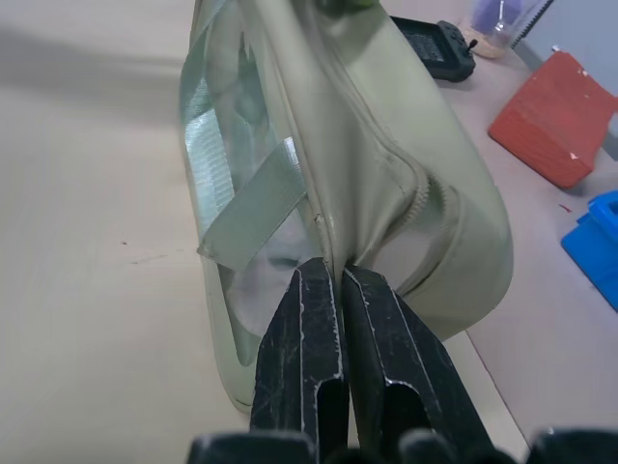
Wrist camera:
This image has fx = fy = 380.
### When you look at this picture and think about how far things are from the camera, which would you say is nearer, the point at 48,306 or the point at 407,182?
The point at 407,182

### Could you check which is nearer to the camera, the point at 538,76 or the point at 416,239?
The point at 416,239

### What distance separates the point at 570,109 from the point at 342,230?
53.5 cm

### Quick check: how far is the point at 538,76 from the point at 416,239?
54.0 cm

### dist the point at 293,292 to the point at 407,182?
5.0 cm

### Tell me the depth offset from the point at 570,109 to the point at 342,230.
-39.0 cm

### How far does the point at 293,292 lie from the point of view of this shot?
7.7 cm

